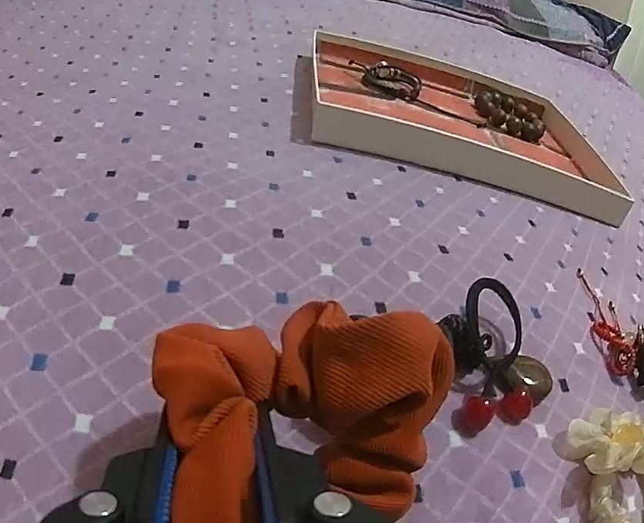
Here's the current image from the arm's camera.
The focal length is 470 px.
Q: Report the depth value at the orange scrunchie seen at [311, 395]. Give it in millimeters. Reply in plain English.
A: The orange scrunchie seen at [311, 395] sits about 110 mm away.
Q: how much further back is pixel [564, 166] compared to pixel [197, 458]
Give it in millimeters. Reply in plain English.
A: By about 401 mm.
Q: Work out how much farther pixel [24, 429] lies from the camera than pixel [260, 489] does. Give it in millimeters. Reply in plain English.
A: 65 mm.
Q: From this vantage point, how far off is pixel [469, 476] in millimeters? Reply in plain English.
A: 184 mm from the camera.
Q: whats closer to the camera pixel [465, 507] or pixel [314, 7]
Reply in plain English.
A: The closer one is pixel [465, 507].
Q: What is the true 3D distance from pixel [24, 429] to the orange scrunchie seen at [311, 395] in millimeters? Reply in plain English.
A: Approximately 121 mm.
